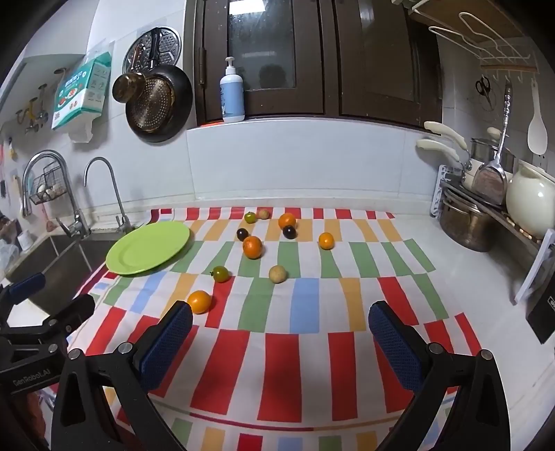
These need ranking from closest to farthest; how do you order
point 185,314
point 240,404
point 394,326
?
point 394,326 < point 185,314 < point 240,404

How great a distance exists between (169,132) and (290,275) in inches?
18.98

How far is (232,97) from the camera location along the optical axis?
44.7cm

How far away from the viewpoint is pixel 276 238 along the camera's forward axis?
46.7cm

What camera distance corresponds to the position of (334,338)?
247 mm

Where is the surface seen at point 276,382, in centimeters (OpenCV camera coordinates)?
(-0.5, 15.9, 19.9)

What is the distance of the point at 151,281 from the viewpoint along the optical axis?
343 mm

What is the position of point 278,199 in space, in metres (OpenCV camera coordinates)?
(-0.007, -0.106, 0.566)

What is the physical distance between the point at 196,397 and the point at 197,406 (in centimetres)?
1.2

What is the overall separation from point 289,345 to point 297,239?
257 mm

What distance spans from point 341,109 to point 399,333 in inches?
23.65

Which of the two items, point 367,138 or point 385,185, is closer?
point 367,138

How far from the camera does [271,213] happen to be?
1.857 ft

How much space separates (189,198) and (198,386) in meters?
0.524

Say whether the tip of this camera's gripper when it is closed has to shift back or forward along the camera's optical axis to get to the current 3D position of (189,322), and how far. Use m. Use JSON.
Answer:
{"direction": "back", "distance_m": 0.027}

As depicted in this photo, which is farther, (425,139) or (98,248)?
(98,248)

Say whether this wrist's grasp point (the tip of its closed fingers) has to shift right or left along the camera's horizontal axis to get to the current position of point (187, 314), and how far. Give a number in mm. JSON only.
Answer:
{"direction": "left", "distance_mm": 50}

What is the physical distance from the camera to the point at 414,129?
19.69 inches

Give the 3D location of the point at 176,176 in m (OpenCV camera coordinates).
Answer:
(-0.307, -0.184, 0.554)

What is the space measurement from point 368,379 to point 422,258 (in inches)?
11.41

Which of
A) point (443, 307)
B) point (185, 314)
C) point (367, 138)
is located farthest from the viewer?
point (367, 138)

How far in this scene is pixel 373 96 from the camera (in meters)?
0.469

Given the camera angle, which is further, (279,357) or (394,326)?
(279,357)

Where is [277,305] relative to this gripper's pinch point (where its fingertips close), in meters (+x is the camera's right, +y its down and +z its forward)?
(-0.006, 0.060, 0.173)

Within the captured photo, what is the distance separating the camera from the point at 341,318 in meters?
0.275

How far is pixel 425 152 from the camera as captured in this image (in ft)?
1.566

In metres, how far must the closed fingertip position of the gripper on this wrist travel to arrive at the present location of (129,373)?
0.097
